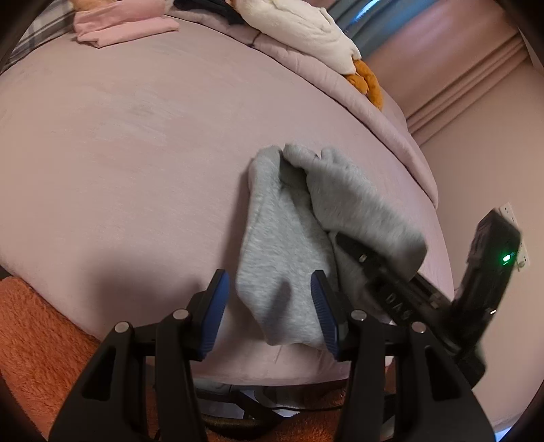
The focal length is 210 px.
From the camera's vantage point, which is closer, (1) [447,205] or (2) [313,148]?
(2) [313,148]

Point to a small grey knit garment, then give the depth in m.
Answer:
[289, 238], 0.172 m

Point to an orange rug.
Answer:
[34, 333]

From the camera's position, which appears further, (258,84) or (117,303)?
(258,84)

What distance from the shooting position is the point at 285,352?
0.173m

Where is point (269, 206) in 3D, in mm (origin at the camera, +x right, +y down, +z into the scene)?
(-3, -14, 173)

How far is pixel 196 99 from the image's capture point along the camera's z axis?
0.256 meters

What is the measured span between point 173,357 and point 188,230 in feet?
0.448

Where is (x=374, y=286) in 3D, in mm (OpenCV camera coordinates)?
(71, 44, 129)

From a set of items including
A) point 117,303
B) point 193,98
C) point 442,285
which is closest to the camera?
point 117,303

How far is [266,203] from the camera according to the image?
173mm

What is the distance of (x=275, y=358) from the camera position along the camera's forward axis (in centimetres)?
16.6

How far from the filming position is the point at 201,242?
0.178 meters

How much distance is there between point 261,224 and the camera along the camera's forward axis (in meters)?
0.161

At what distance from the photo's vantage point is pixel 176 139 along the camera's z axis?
0.686 feet

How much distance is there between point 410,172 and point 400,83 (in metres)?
0.864

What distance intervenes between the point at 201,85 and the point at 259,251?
0.299 meters

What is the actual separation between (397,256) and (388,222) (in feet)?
0.103

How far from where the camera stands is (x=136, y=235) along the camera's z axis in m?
0.148
